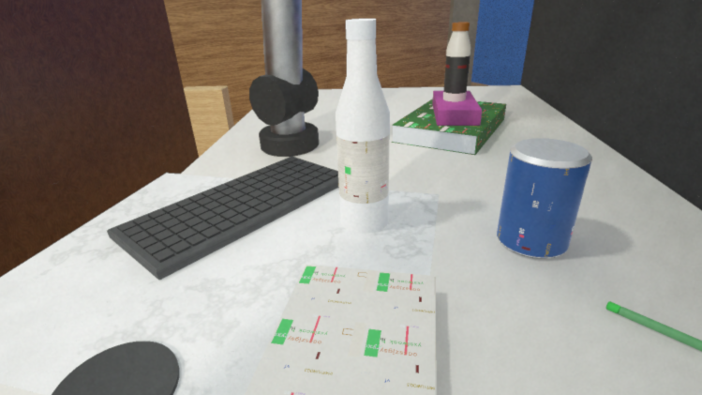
foreground pick, the pen at pixel [679, 336] vs the book at pixel [448, 136] ... the pen
the spot at [515, 297] camera range ... 36.9 centimetres
the spot at [673, 335] z-depth ... 31.8 centimetres
Distance (the book at pixel [448, 136], the pen at pixel [679, 336]) ... 44.9 centimetres
